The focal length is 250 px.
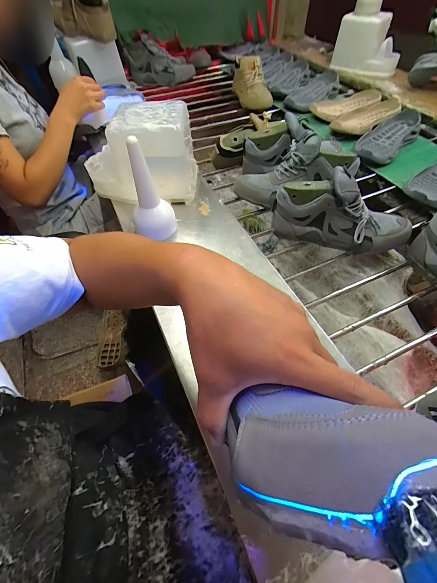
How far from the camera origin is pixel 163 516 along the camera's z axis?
1.159ft

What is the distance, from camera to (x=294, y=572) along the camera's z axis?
0.264 m

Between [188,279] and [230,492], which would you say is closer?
[188,279]

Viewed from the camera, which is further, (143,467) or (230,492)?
(143,467)

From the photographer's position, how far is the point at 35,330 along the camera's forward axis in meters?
1.218

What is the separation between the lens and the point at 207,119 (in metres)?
0.939

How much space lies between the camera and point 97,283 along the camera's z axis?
0.940ft

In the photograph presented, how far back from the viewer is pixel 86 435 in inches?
13.64

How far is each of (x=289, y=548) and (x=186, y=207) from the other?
61.2cm

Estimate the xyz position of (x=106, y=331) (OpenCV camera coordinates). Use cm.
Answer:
(-35.7, 12.8, 81.4)

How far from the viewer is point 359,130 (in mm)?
792

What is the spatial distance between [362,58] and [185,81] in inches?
29.51

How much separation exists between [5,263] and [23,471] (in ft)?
0.574

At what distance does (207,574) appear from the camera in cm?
36.3

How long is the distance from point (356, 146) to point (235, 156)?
385 mm

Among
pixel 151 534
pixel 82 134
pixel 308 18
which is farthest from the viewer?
pixel 308 18

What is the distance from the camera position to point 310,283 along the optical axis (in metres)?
0.741

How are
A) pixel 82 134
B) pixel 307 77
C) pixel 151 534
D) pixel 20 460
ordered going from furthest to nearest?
pixel 307 77 > pixel 82 134 > pixel 151 534 > pixel 20 460

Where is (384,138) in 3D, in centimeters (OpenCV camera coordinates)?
(51.7, -47.7, 79.2)

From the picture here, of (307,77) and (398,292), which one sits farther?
(307,77)

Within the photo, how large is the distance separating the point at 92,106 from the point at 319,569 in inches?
39.11

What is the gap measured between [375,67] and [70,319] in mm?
1703

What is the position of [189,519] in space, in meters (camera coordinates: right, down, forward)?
(-0.042, 0.331, 0.369)
